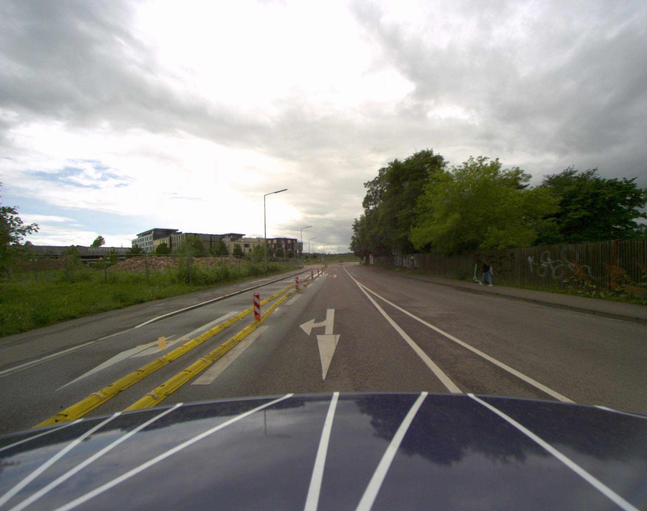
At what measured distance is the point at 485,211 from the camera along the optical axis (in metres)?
16.3

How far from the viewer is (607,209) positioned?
43.1 m

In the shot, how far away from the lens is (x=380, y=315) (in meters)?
7.53

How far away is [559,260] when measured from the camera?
35.0ft

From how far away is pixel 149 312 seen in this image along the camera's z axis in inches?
351

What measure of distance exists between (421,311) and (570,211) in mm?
62614

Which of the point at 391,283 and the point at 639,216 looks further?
the point at 639,216

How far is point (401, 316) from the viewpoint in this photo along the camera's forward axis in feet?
24.4

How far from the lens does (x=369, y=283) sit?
1802 cm

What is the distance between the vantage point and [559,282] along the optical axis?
418 inches

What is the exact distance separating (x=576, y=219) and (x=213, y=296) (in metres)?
61.5

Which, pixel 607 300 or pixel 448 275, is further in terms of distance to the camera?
pixel 448 275

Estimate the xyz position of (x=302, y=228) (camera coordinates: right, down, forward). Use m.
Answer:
(-4.22, -5.58, 56.13)

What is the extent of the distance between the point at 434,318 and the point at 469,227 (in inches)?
468

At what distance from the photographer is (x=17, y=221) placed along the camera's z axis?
11.9 m

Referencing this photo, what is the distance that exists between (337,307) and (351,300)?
61.1 inches

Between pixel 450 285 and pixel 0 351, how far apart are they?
1709 centimetres

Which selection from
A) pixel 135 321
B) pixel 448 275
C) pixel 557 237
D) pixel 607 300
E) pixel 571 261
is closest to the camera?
pixel 135 321

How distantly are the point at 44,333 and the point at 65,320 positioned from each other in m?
0.82

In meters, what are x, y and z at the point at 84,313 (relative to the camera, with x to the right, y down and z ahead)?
(-7.10, 1.74, 8.16)

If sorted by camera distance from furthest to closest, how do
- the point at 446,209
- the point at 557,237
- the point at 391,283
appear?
the point at 557,237 → the point at 391,283 → the point at 446,209

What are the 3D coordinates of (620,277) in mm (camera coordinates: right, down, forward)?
(9299, 687, 7640)

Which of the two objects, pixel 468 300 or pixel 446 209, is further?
pixel 446 209
